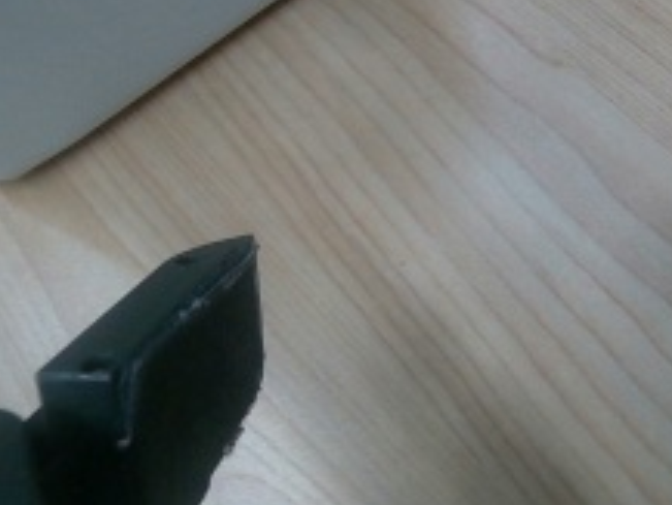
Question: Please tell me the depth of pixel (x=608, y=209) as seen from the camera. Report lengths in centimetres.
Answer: That's 16 cm.

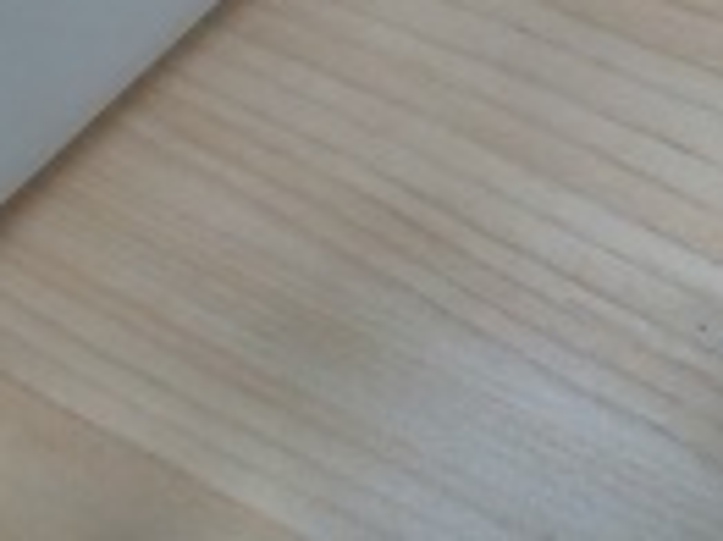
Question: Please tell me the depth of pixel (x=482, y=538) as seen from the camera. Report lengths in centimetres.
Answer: That's 13 cm.

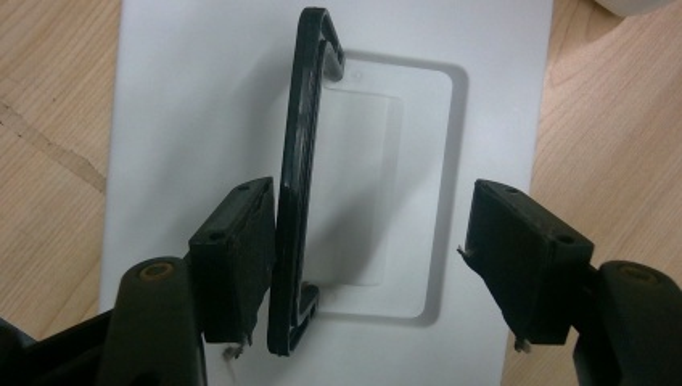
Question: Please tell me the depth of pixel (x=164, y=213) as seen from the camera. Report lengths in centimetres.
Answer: That's 15 cm.

